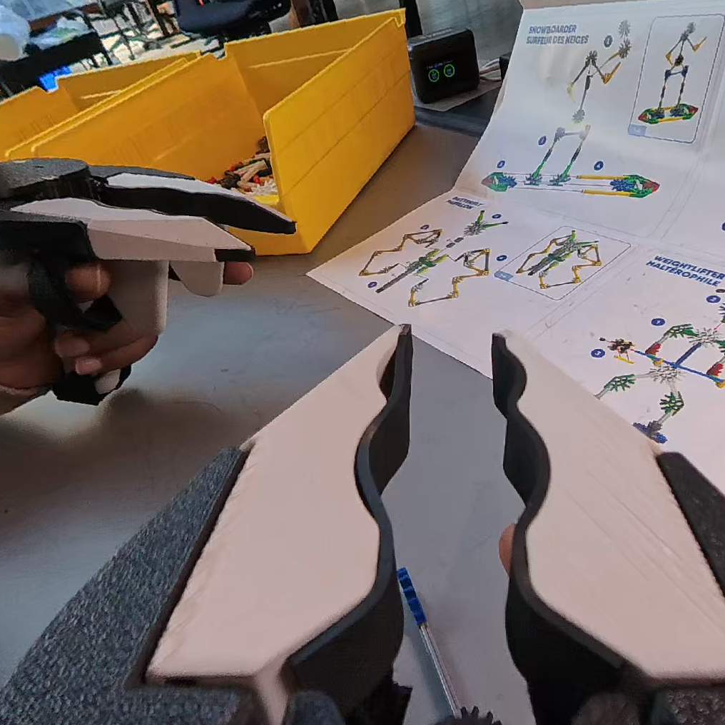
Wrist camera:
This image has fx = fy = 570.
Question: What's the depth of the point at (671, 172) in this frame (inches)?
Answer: 13.4

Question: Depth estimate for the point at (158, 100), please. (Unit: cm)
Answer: 58.6

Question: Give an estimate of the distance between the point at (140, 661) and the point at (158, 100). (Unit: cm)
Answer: 60.5

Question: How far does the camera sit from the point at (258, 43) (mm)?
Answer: 656

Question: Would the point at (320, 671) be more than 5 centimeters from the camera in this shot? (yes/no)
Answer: yes

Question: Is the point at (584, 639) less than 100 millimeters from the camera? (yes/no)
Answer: yes

